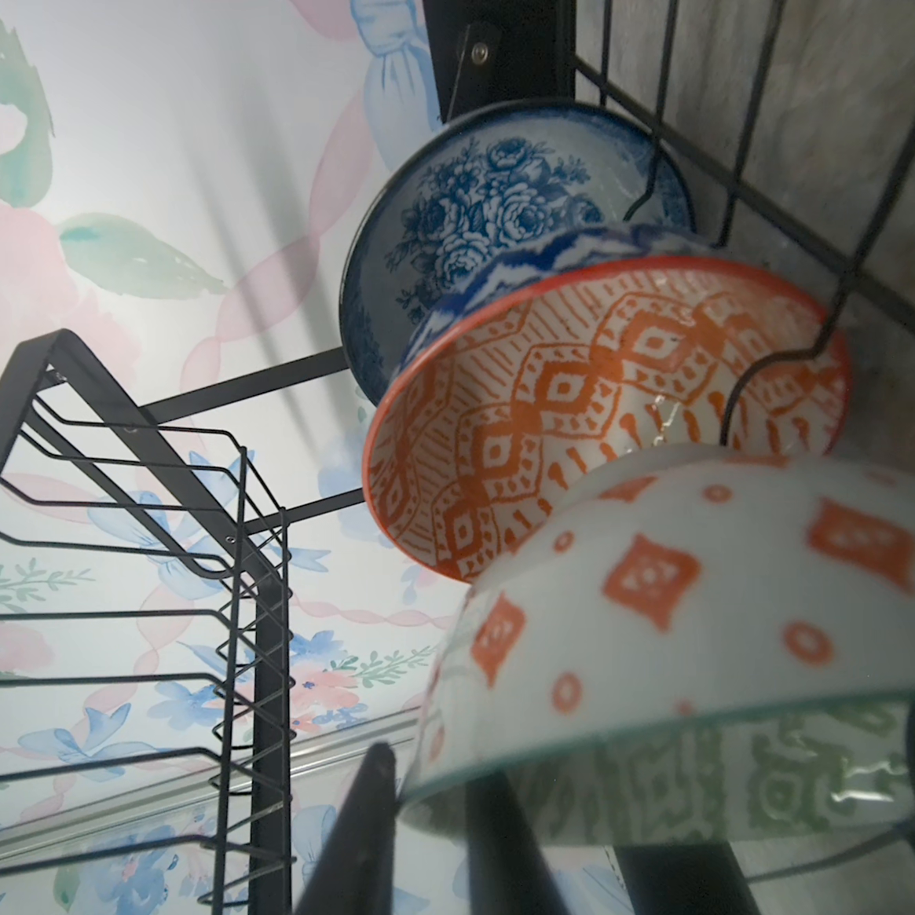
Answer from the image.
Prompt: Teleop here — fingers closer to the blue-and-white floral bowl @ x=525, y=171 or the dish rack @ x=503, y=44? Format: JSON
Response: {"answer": "blue-and-white floral bowl"}

